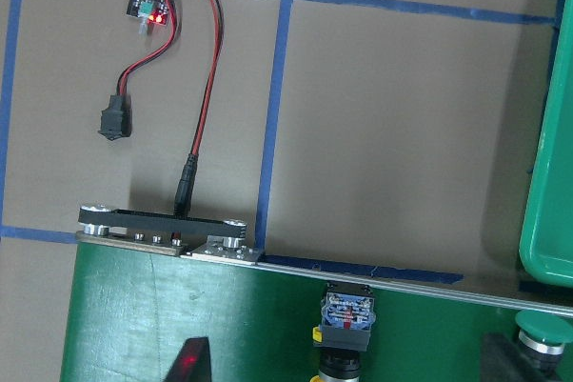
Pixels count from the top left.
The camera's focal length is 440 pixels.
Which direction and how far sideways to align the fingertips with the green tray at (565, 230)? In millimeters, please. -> 217 millimeters to the right
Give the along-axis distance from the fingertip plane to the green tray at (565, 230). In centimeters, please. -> 23.7 centimeters
